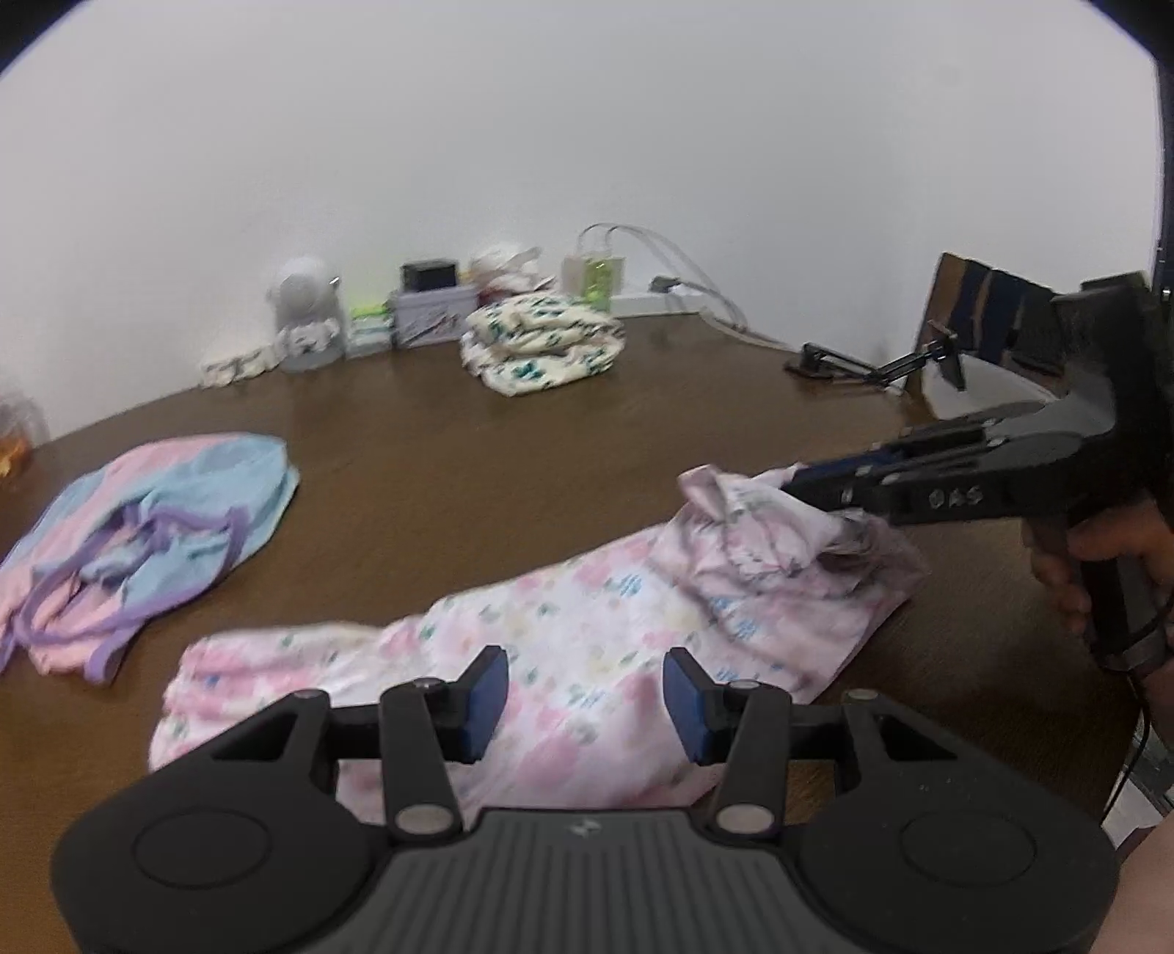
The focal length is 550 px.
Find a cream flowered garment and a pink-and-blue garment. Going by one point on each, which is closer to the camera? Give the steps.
Cream flowered garment: pixel (527, 343), depth ~ 48.5 cm
Pink-and-blue garment: pixel (140, 534), depth ~ 25.1 cm
Comparison: 25.1 < 48.5
Closer: pink-and-blue garment
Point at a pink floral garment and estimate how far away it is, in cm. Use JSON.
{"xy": [768, 588], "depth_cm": 22.4}
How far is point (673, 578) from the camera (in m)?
0.237
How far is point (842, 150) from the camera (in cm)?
76.1
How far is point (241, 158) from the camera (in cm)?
42.7
